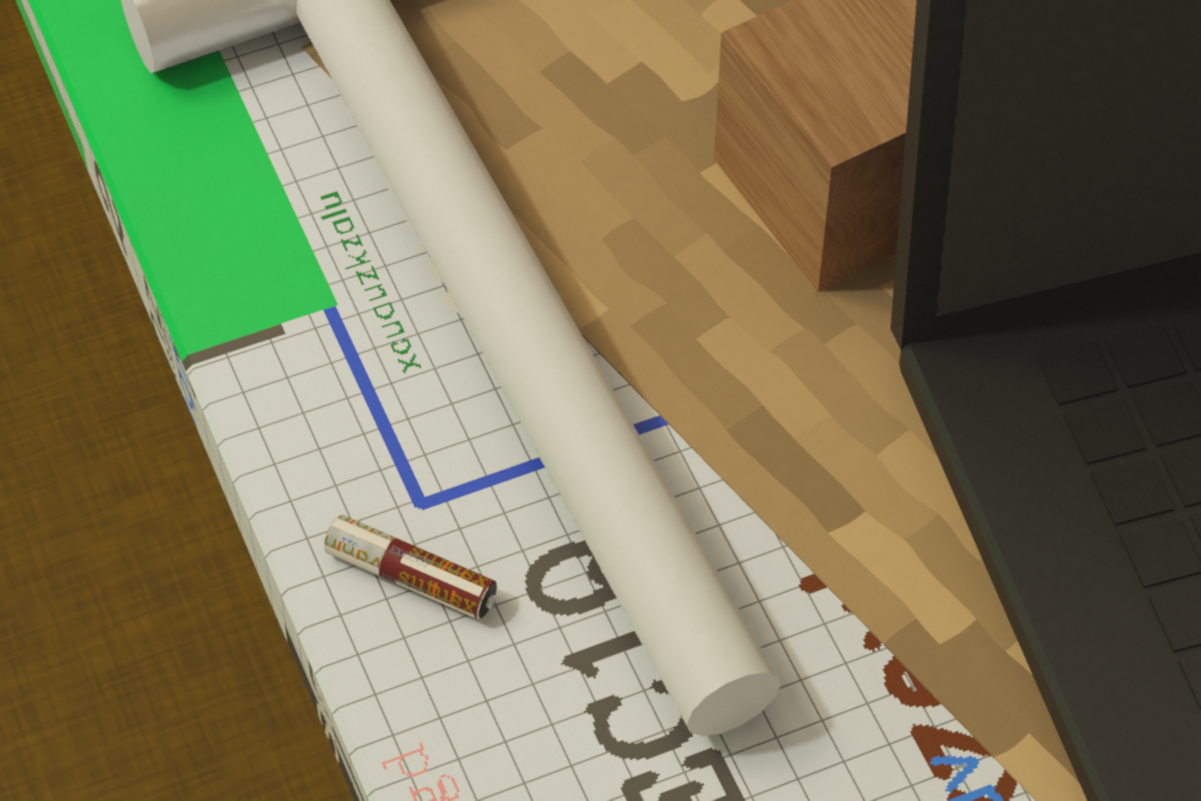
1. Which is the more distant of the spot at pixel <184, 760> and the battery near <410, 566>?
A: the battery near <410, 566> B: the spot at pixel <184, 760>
B
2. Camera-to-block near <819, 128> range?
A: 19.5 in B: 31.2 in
B
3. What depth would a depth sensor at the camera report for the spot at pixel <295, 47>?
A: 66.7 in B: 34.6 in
B
